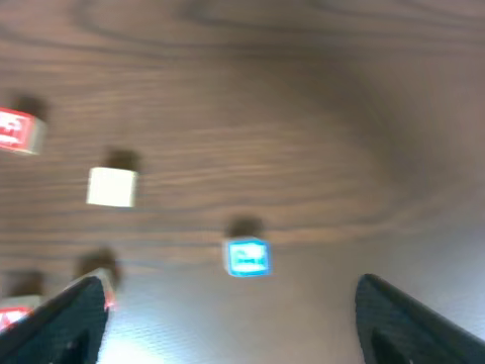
the red-bordered cube at (11, 132) left/right of gripper: Left.
the red-bordered cube at (11, 132) distance along gripper axis: 18.2 centimetres.
